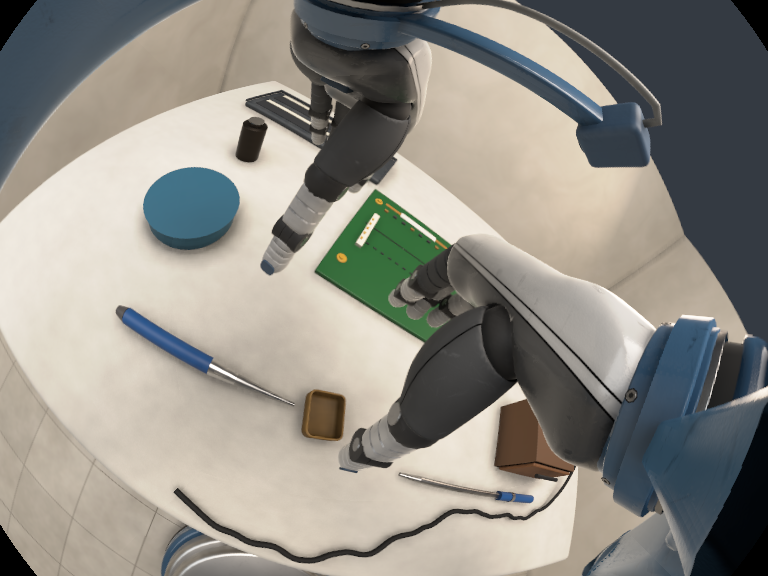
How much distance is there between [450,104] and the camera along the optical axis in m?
1.436

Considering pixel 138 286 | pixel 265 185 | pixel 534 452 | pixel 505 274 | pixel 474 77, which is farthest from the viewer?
pixel 474 77

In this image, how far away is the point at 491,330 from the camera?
96 millimetres

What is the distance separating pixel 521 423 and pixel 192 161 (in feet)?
3.031

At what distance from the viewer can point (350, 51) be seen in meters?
0.088

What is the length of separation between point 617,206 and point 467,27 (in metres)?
1.629

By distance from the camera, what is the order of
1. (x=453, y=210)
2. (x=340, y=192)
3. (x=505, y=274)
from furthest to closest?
(x=453, y=210) > (x=340, y=192) > (x=505, y=274)

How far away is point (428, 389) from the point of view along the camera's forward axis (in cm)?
10.7

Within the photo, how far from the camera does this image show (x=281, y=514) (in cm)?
25.6

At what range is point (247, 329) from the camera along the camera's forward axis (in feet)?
1.225

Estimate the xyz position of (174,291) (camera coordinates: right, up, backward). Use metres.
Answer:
(-0.321, -0.005, -0.331)

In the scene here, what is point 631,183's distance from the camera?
1289 mm

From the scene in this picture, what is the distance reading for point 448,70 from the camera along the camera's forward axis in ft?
4.186

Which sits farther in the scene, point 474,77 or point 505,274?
point 474,77

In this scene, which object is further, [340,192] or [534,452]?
[534,452]

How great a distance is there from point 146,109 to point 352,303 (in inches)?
82.57

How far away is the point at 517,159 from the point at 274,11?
2.086m

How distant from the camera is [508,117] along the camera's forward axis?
137.4cm

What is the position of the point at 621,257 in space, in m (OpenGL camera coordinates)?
(2.037, 0.262, -1.695)

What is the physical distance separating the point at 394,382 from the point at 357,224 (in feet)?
1.158

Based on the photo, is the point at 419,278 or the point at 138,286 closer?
the point at 419,278

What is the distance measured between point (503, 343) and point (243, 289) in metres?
0.412

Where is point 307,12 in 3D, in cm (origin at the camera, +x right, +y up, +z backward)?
(-3.0, 10.9, -6.4)
